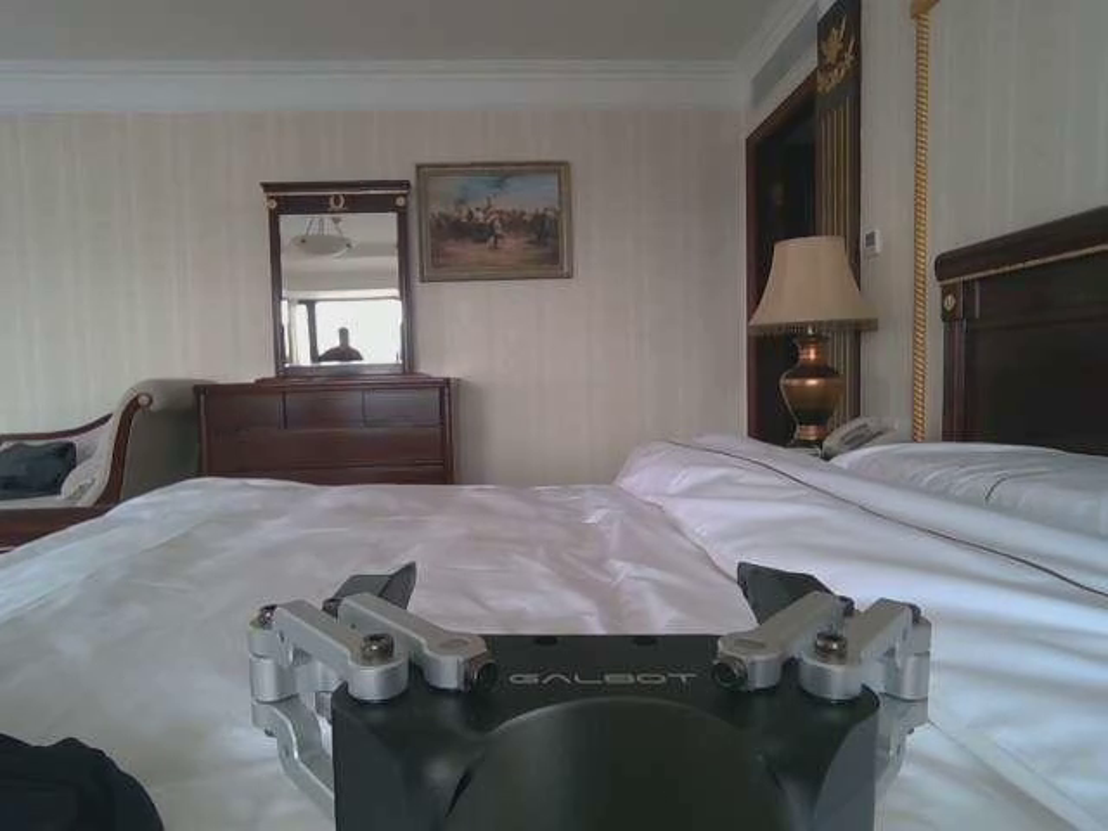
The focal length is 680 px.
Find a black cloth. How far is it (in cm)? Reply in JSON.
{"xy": [32, 468], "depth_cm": 293.7}
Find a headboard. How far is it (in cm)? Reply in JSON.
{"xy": [1025, 295], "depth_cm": 159.7}
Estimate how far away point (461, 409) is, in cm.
357.5
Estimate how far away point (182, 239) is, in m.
3.441
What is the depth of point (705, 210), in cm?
357.9
